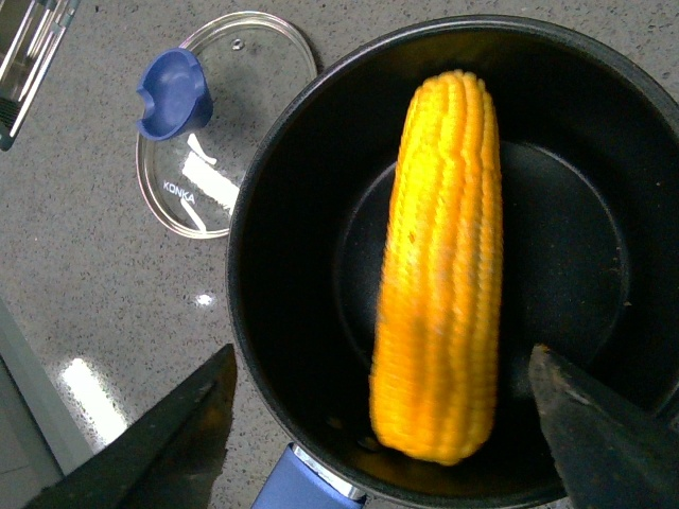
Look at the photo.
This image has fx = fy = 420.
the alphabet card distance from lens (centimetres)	not in view
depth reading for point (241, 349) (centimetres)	18.1
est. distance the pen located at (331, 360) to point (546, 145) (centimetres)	no pen in view
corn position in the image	(440, 266)
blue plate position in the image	not in frame
